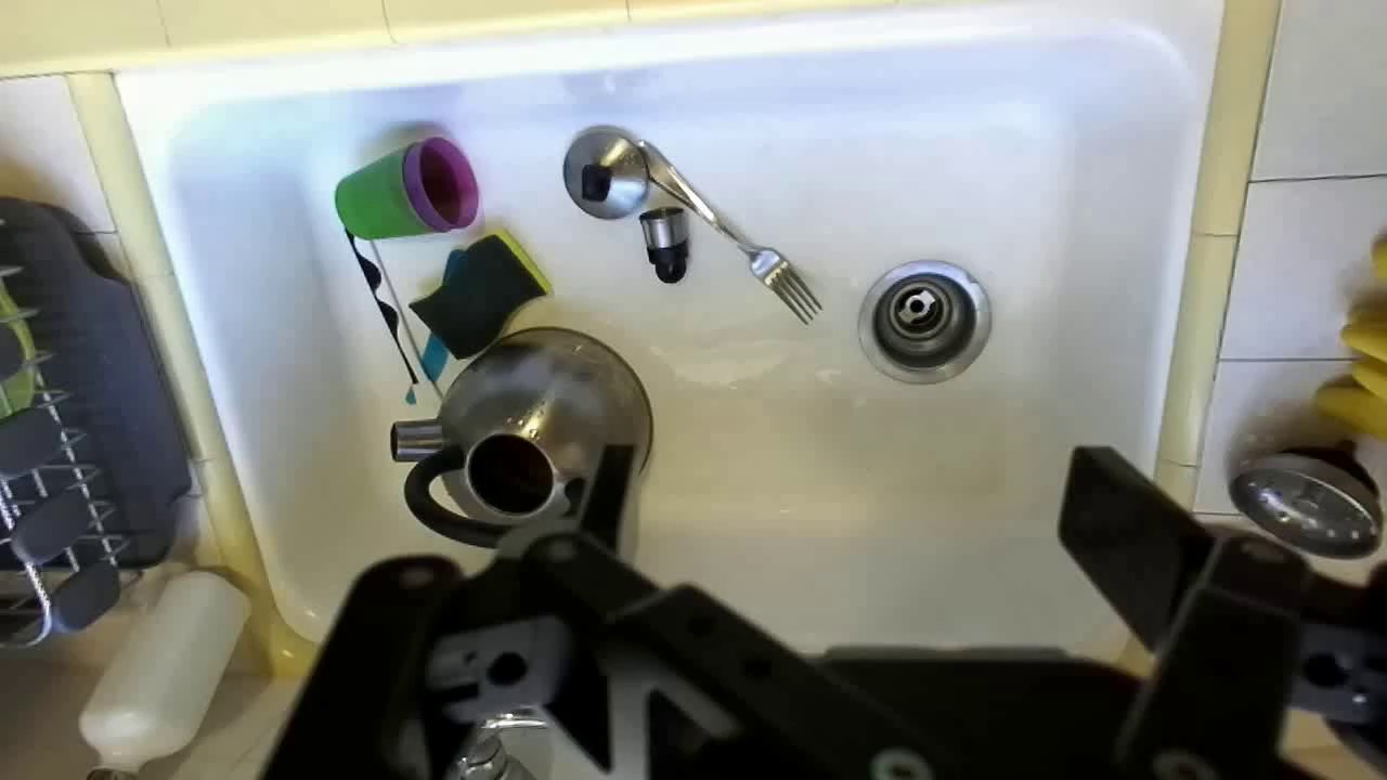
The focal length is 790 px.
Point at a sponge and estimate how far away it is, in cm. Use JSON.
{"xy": [481, 291], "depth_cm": 72.3}
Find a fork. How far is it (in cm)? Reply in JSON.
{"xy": [759, 256], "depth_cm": 68.8}
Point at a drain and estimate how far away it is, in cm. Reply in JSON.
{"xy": [924, 321], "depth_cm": 69.5}
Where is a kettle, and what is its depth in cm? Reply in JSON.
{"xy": [565, 378], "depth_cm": 69.0}
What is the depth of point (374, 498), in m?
0.827
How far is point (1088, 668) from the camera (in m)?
0.095
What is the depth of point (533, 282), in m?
0.719
